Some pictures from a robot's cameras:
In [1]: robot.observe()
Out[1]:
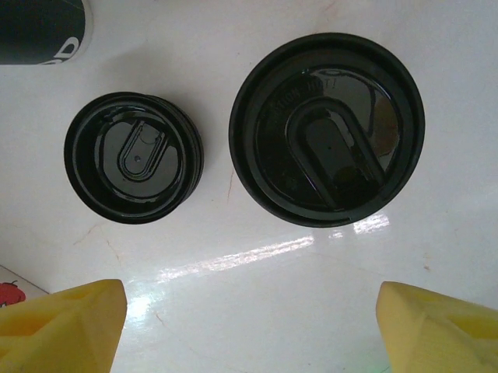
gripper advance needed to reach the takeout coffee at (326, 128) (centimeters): 5.5
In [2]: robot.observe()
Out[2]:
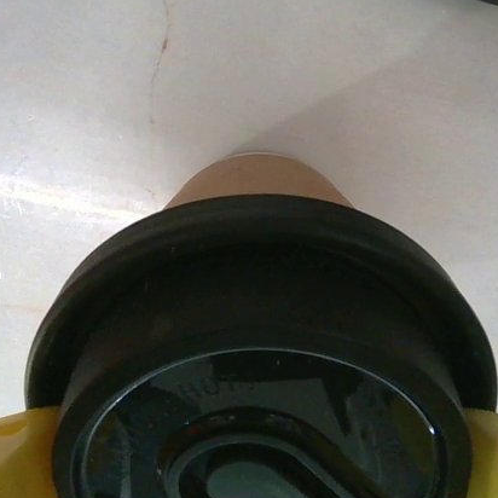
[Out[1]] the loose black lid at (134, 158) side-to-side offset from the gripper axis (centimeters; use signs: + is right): -8.5
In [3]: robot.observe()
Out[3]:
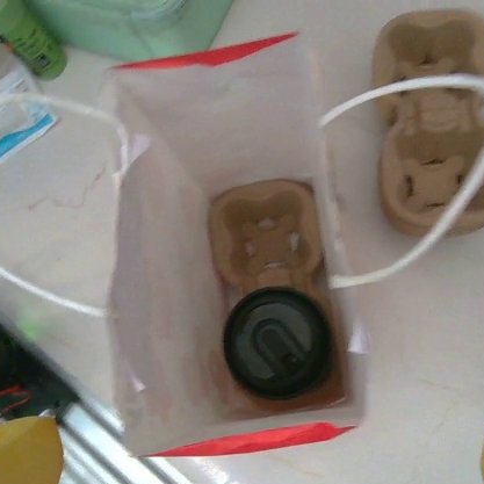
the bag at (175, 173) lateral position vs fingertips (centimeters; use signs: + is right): -7.8
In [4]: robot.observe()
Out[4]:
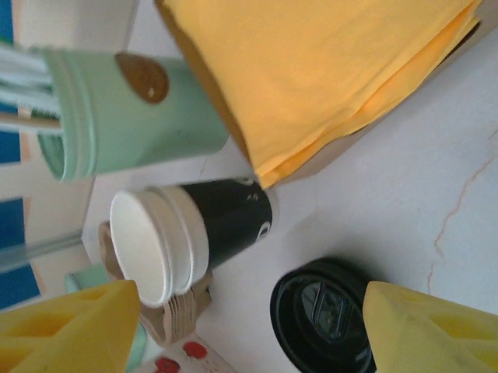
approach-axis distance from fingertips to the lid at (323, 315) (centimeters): 10.0
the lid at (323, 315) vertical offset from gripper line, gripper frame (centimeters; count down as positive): +12.6
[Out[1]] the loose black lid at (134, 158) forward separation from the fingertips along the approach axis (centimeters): 13.8
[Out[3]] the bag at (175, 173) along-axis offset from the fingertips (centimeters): 29.7
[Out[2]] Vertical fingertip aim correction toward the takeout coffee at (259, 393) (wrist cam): up
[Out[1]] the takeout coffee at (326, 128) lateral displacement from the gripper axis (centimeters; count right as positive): +3.1
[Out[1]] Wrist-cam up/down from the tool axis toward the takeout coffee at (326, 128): up
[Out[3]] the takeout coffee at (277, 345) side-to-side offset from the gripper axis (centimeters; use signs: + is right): +0.5
